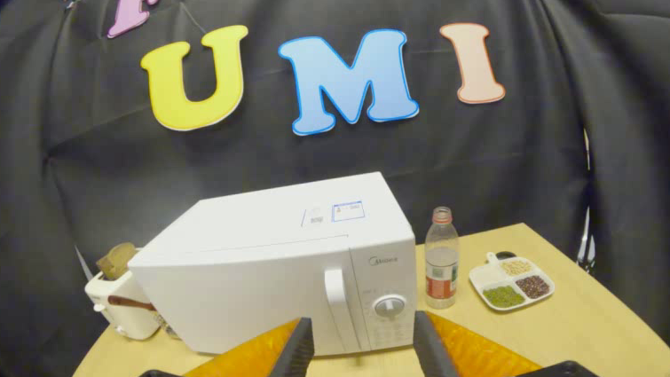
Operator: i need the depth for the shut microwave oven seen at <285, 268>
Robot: I'd estimate 33.7 cm.
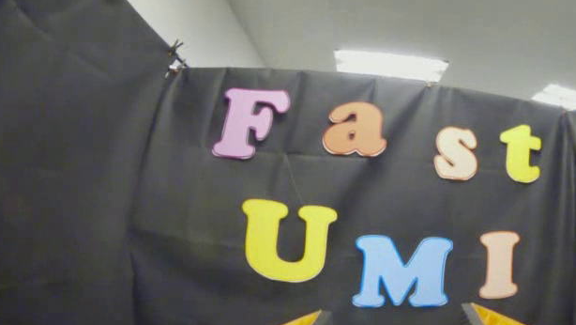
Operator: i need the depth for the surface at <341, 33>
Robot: I'd estimate 302.0 cm.
